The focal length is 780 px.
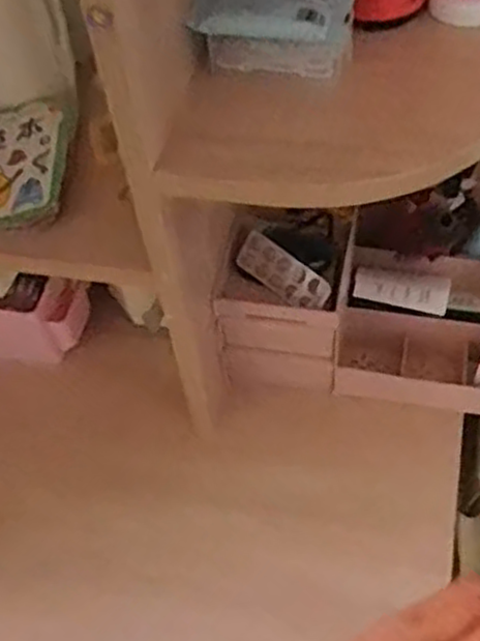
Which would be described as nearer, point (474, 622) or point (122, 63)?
point (474, 622)

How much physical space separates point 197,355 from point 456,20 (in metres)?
0.33

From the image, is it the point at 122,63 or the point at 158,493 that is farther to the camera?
the point at 158,493

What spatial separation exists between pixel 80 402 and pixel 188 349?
0.643 ft

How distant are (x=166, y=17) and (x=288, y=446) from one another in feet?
1.30

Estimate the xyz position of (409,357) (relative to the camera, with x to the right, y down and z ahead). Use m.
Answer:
(0.164, 0.036, 0.754)

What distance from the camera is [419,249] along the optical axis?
70.3 cm

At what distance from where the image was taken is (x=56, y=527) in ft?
2.38

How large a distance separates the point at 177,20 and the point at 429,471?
1.370 ft

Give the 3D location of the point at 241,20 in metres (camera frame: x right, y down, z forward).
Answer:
(0.001, -0.194, 0.515)

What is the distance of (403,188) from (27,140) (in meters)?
0.33

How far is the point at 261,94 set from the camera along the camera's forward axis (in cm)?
54.7

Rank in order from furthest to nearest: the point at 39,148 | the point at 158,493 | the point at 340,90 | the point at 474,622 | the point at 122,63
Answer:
the point at 158,493, the point at 39,148, the point at 340,90, the point at 122,63, the point at 474,622

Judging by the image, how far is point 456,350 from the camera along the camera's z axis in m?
0.73

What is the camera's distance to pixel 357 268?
28.08 inches

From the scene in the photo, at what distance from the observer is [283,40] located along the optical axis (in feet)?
1.69

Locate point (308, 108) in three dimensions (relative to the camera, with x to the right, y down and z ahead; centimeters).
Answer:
(4.8, -14.8, 55.1)

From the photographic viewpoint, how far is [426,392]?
0.71 metres

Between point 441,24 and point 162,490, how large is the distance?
1.488 feet

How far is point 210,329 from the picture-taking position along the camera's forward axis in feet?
2.22

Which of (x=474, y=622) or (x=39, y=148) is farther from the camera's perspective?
(x=39, y=148)

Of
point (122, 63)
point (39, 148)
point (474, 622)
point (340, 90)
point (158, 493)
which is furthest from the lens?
point (158, 493)

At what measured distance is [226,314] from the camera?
68.4cm
